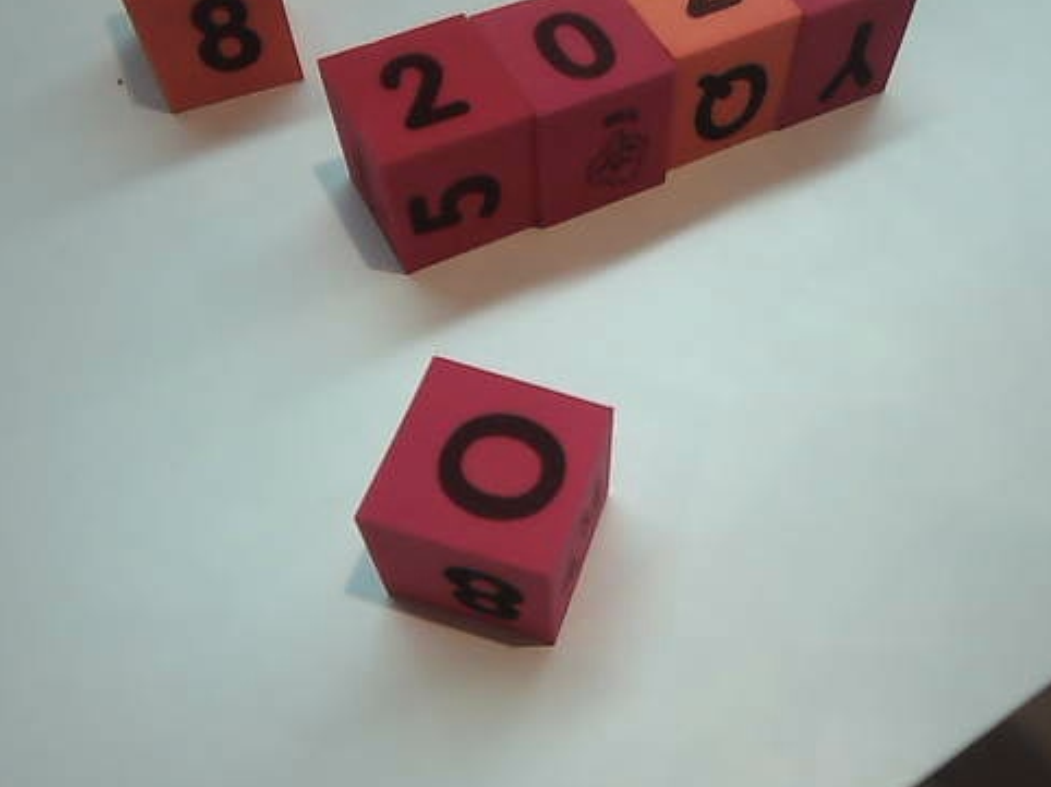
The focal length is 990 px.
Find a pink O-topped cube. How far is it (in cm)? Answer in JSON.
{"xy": [478, 515], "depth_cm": 23.9}
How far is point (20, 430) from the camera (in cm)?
29.9
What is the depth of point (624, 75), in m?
0.32
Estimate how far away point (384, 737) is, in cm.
26.1
